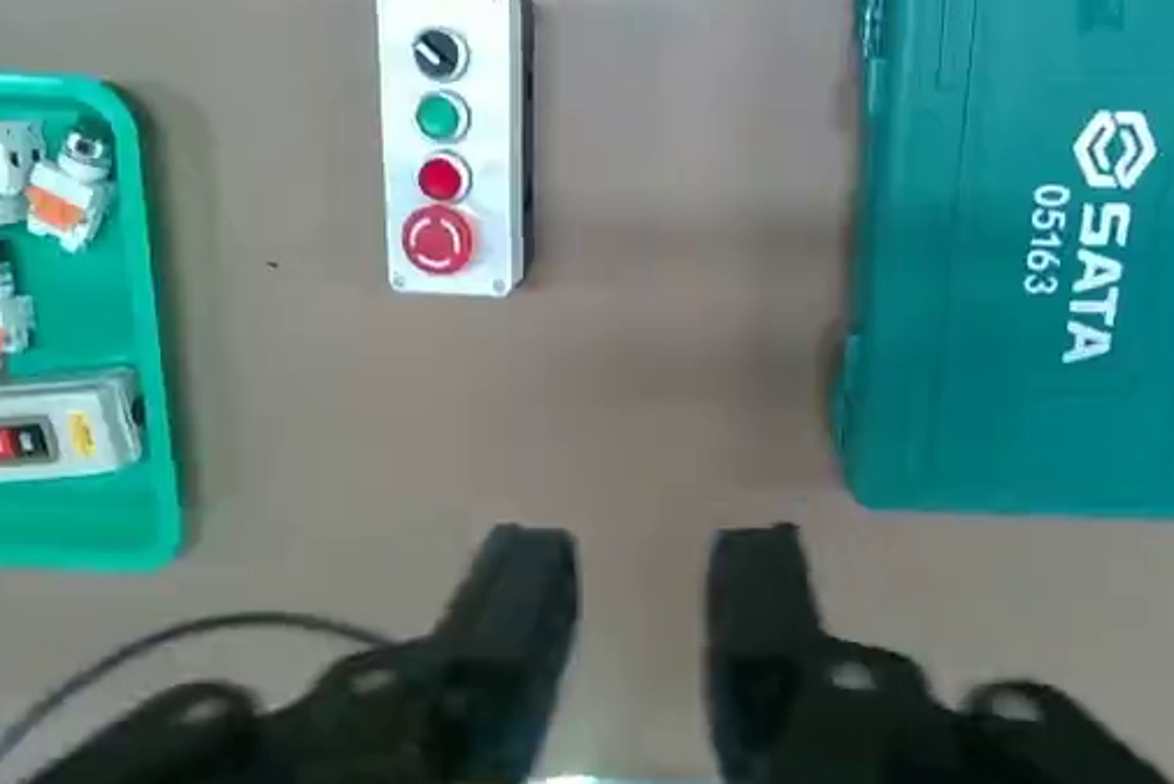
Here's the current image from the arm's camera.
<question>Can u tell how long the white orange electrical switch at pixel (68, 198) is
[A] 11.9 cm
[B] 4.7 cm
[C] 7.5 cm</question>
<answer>[C] 7.5 cm</answer>
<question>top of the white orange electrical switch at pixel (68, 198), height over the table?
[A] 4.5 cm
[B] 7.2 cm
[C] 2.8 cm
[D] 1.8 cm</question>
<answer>[C] 2.8 cm</answer>
